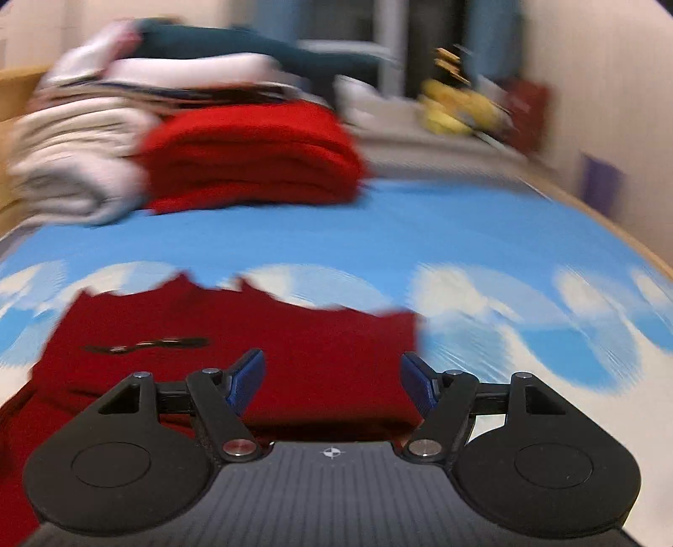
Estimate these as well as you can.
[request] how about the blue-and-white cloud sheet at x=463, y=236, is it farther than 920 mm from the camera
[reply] no
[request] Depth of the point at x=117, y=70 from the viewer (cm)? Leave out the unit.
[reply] 59.2
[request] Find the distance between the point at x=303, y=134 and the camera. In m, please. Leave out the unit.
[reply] 0.635
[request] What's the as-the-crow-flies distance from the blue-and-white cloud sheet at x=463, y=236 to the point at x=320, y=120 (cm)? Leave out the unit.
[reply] 43.3
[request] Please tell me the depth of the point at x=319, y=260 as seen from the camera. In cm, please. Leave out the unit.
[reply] 53.6
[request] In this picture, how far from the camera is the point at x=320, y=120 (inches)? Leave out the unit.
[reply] 27.1
